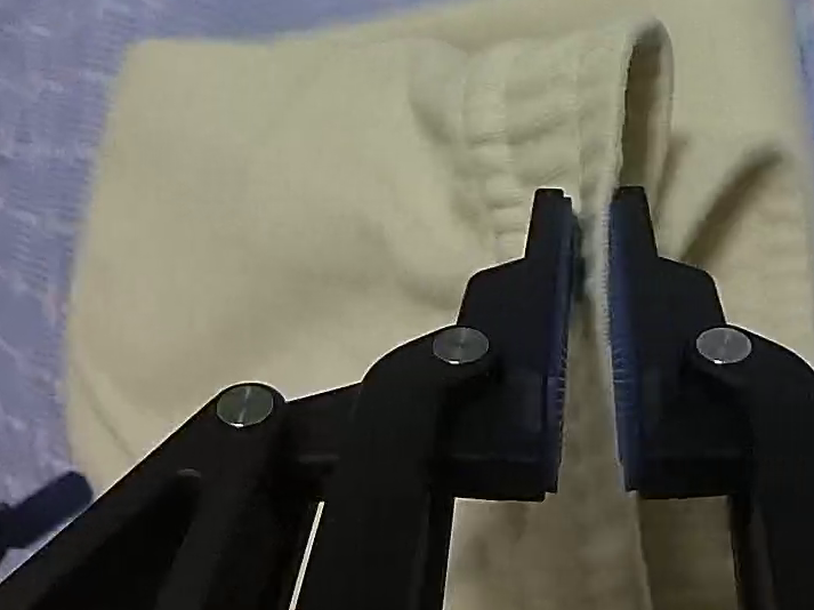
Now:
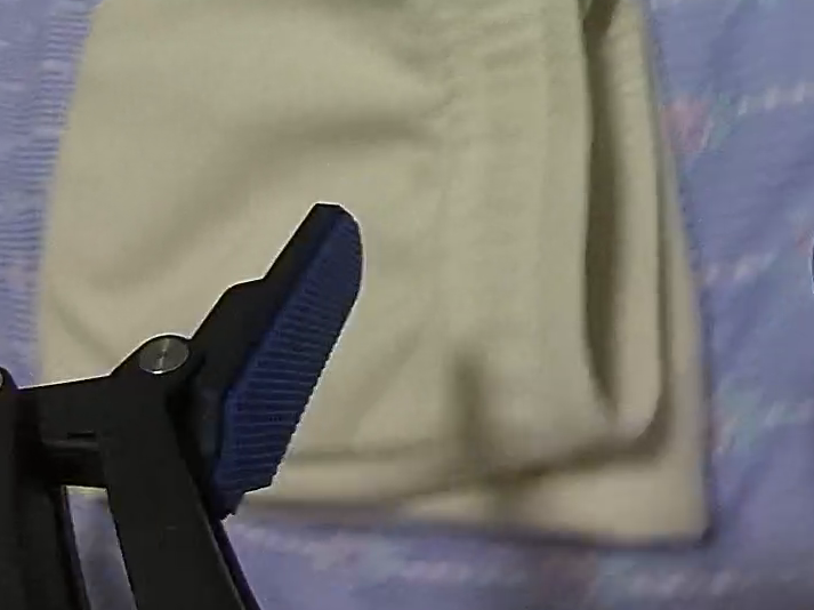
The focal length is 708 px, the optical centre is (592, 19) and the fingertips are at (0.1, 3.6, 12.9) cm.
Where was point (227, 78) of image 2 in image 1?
[262, 173]
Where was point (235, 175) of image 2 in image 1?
[265, 289]
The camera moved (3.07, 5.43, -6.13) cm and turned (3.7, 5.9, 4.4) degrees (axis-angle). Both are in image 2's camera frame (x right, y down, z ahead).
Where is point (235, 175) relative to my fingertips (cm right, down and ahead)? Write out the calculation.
Match in image 1: (265, 289)
Lens distortion: too large to triangulate
Depth by eye ≈ 24.5 cm
Right of the camera ≈ -13.9 cm
Down from the camera ≈ 6.1 cm
Offset = (right, down, depth) − fingertips = (-13.9, 6.1, 24.5) − (0.1, 3.6, 12.9) = (-14.0, 2.5, 11.6) cm
If I closed now, would that point be between the fingertips? no
